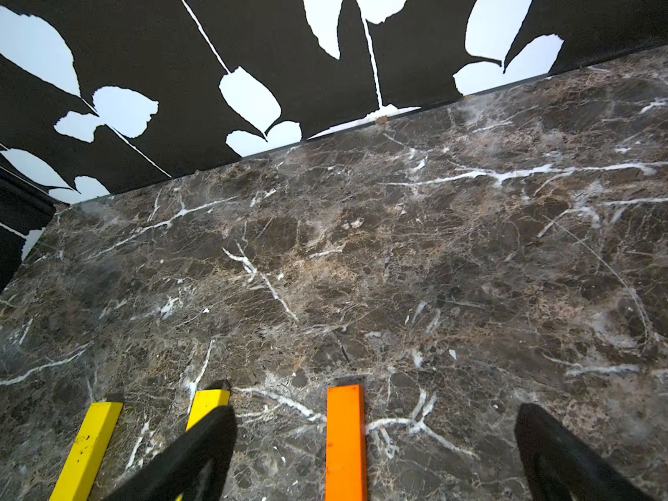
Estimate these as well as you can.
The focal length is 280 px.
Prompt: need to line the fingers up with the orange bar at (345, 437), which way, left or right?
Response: left

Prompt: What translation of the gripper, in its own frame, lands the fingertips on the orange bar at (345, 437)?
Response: 2.2 centimetres left, 13.2 centimetres down, 7.8 centimetres forward

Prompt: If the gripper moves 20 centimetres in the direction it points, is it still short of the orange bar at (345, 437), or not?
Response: nope

